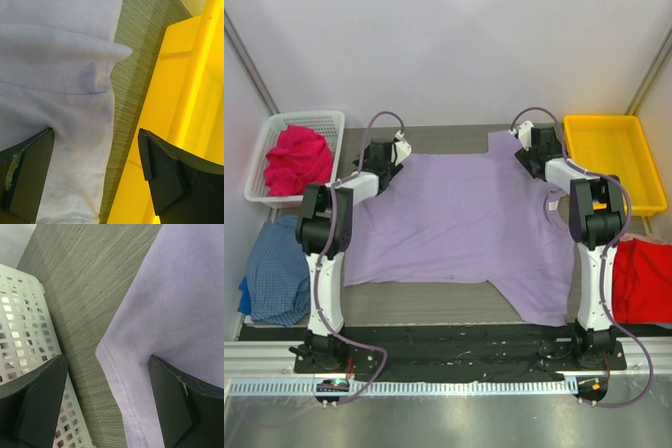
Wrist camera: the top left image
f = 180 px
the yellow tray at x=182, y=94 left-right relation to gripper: right
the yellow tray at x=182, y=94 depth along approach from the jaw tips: 40 millimetres
